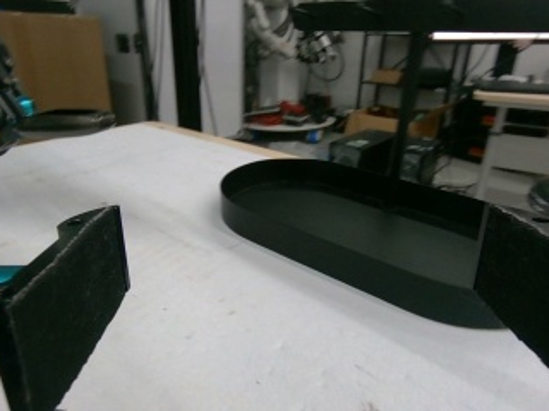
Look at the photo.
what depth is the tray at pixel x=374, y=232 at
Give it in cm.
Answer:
35
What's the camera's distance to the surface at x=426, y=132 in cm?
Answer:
265
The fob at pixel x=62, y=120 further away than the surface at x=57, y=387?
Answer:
yes
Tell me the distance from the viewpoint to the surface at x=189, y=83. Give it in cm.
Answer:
143
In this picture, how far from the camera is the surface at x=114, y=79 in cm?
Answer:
224
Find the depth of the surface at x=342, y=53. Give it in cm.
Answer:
333
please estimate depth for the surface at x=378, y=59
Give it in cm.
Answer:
326
